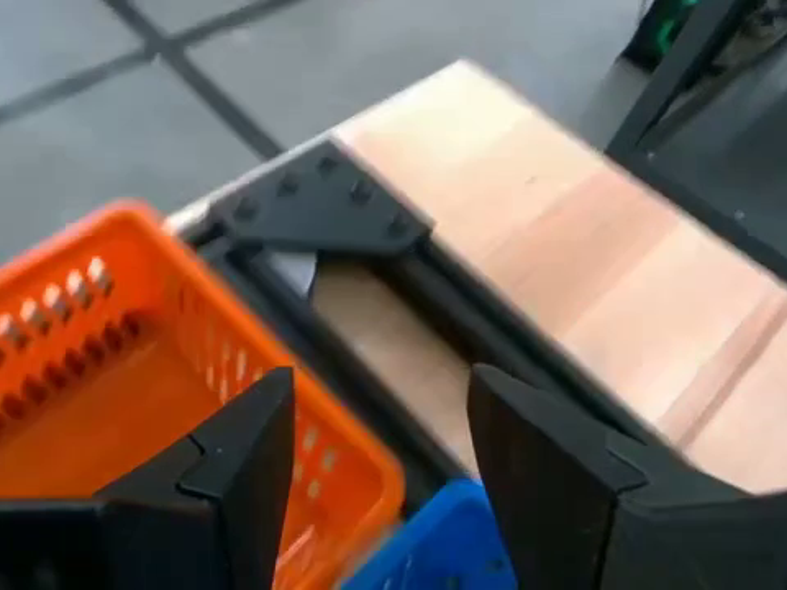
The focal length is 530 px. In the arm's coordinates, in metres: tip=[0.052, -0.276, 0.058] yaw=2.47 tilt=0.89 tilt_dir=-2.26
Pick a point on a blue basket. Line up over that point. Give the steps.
Blue basket: pixel (435, 538)
Spot straight below the gripper: (379, 427)
Error right in the image ≈ 0.013 m
Error up in the image ≈ -0.026 m
Image right, in the arm's axes = (cos(yaw), sin(yaw)) = (cos(2.47), sin(2.47)) = (-0.783, 0.622)
Image up, in the arm's axes = (-sin(yaw), cos(yaw)) = (-0.622, -0.783)
Move = error right · image right + error up · image up = 0.013 · (-0.783, 0.622) + (-0.026) · (-0.622, -0.783) = (0.006, 0.028) m
New position = tip + move = (0.052, -0.276) + (0.006, 0.028) = (0.058, -0.248) m
Distance to move = √(0.006² + 0.028²) = 0.029 m
Lined up before moving (within 0.02 m)? 0.029 ≥ 0.02, so no
